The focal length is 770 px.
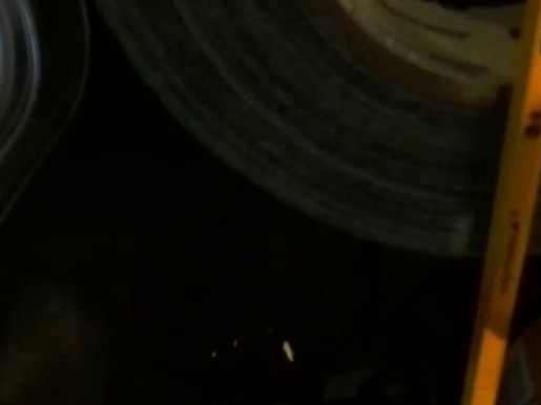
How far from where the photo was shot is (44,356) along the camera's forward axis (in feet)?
0.815

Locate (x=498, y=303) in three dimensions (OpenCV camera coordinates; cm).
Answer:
(4.6, 2.0, 14.9)

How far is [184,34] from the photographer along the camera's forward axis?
0.466ft

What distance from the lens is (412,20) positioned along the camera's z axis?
0.523ft

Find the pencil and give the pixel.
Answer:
(531,130)

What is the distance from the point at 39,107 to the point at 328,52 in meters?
0.049

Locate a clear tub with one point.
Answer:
(17, 92)

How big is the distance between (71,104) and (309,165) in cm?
4.5

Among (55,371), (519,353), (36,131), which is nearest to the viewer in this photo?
(36,131)

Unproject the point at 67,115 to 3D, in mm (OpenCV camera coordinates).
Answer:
(-33, -14, 134)

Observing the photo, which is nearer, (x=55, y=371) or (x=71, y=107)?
(x=71, y=107)

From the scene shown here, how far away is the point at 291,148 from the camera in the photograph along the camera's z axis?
150 mm

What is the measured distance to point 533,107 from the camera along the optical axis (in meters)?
0.131

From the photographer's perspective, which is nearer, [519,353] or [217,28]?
[217,28]

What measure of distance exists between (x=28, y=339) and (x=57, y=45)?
0.144m

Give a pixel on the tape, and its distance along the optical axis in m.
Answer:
(332,113), 0.145 m

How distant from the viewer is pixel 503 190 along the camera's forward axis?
0.141 metres

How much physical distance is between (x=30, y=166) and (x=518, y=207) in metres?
0.087

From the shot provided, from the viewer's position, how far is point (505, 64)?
0.146 meters

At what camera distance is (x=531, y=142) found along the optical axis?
0.134 meters
